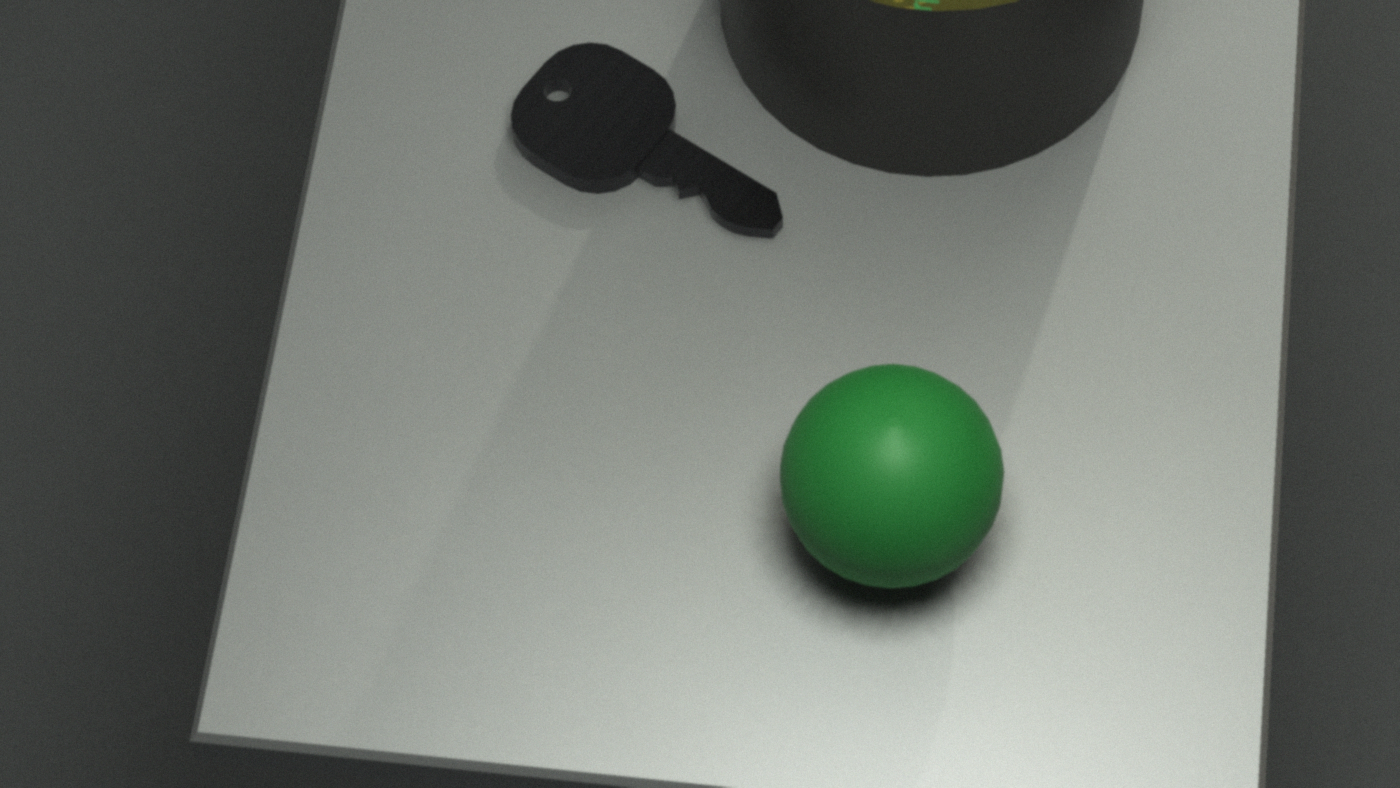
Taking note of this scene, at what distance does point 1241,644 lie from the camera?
47.5 cm

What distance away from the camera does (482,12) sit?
1.724 ft

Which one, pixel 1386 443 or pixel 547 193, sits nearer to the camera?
pixel 547 193

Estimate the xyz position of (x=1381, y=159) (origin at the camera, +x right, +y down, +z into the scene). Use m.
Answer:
(0.125, -0.043, 0.675)

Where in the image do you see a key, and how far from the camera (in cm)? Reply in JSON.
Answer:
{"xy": [628, 138], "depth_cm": 51.0}

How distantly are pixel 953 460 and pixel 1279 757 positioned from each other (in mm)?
180

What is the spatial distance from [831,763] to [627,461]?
51 mm

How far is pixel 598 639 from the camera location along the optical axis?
47.7 centimetres

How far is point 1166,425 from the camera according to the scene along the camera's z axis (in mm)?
491

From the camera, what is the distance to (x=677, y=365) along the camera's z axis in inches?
19.56

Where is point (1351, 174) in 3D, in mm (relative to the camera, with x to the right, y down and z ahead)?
(119, -40, 674)

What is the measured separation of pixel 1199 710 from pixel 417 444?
0.357 feet

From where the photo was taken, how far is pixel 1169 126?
0.513 m

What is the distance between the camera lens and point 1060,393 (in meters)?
0.493

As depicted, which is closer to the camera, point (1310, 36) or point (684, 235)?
point (684, 235)

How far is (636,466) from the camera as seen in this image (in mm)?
489

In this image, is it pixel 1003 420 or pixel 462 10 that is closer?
pixel 1003 420

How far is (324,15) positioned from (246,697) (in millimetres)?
248
